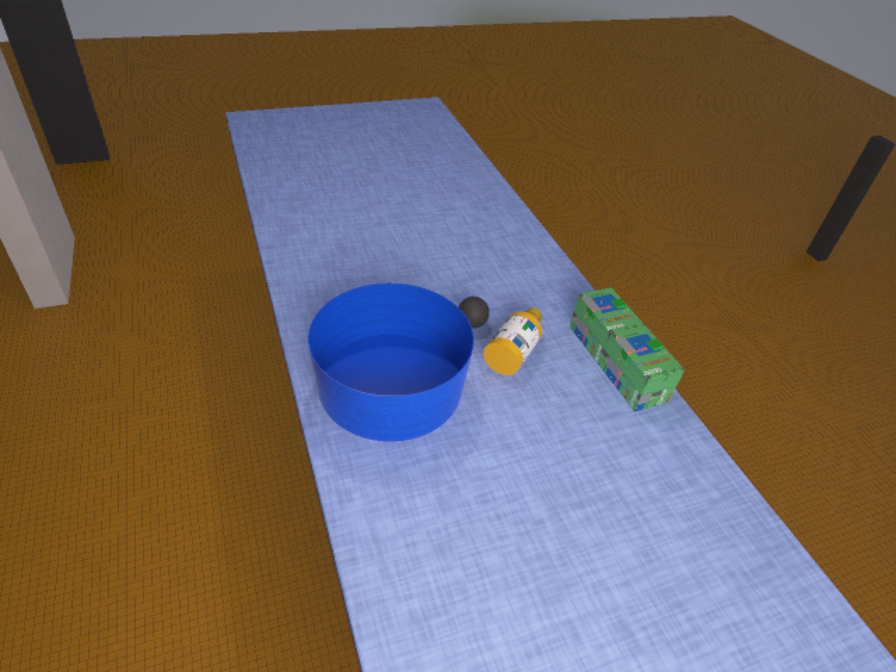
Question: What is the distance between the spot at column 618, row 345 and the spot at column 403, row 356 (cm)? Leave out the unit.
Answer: 33.8

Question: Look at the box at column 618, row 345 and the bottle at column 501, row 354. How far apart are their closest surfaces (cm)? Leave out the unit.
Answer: 5.7

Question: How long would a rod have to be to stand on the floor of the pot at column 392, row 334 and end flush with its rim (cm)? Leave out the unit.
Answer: 10.2

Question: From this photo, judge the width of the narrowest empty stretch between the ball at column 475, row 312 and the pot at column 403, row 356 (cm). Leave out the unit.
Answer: 5.9

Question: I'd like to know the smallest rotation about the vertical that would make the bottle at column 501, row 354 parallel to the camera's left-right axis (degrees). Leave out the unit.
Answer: 60

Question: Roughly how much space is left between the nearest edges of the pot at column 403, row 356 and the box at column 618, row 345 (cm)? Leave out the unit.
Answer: 22.2

